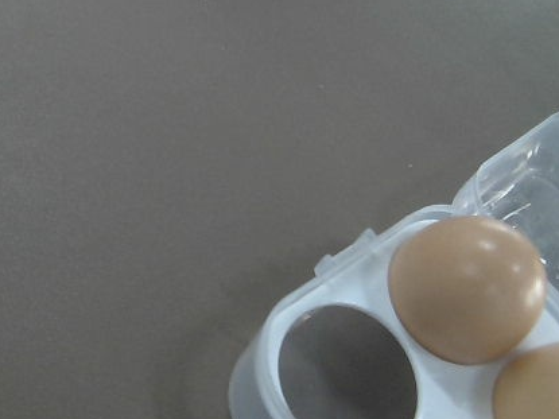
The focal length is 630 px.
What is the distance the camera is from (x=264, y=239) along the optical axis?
22.1 cm

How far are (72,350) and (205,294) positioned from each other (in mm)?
46

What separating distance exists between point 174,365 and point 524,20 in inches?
11.09

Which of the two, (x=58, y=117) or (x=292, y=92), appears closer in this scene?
(x=58, y=117)

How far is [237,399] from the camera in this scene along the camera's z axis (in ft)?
0.603

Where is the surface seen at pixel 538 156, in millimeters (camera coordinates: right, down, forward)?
(112, -23, 282)

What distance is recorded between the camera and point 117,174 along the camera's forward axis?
213 millimetres

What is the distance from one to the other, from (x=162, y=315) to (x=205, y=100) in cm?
9.2

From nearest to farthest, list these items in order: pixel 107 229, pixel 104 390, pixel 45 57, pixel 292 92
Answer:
pixel 104 390, pixel 107 229, pixel 45 57, pixel 292 92

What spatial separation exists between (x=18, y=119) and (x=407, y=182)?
5.99 inches

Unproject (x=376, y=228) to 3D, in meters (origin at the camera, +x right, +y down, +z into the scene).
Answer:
(0.037, 0.007, 0.242)

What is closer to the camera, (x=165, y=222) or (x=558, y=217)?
(x=165, y=222)

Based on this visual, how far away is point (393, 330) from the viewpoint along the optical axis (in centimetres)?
18.3

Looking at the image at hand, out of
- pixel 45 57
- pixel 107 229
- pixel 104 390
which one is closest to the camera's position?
pixel 104 390

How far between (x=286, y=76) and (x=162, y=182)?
0.081m

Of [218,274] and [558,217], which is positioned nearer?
[218,274]

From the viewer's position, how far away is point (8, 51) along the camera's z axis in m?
0.222

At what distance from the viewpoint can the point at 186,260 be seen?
8.10 inches

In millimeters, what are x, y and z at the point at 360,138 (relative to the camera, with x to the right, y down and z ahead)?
(33, -30, 264)

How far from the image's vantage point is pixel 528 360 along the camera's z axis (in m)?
0.182

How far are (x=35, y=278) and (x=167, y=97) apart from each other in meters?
0.089

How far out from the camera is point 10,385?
16.6cm

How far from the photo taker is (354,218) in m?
0.241
